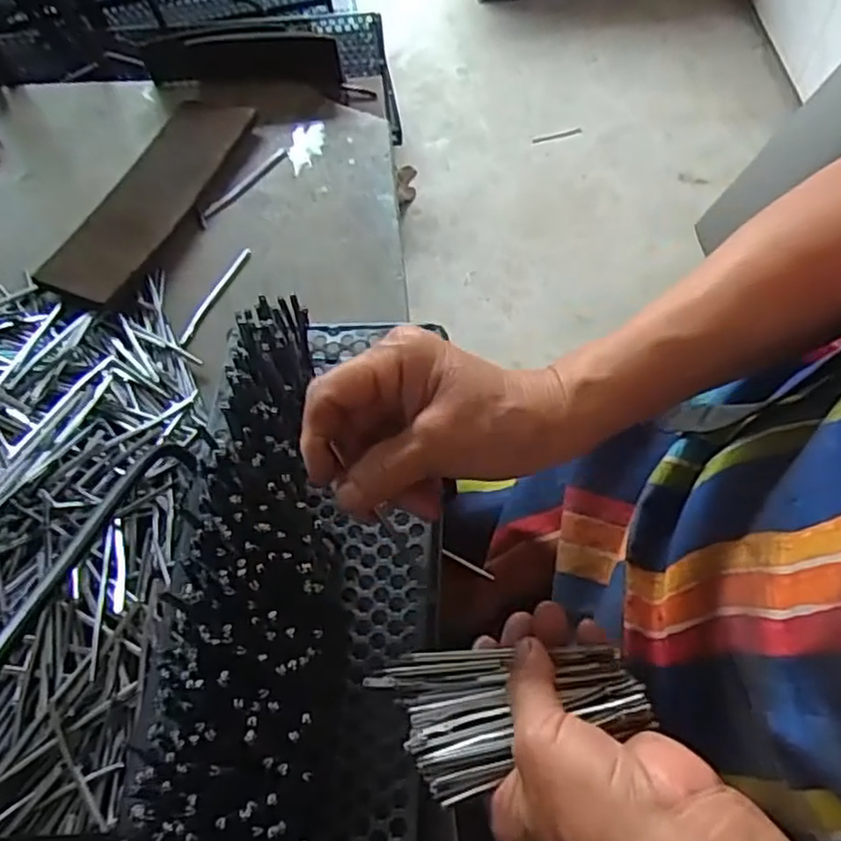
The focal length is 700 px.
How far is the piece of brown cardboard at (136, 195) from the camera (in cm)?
62.5
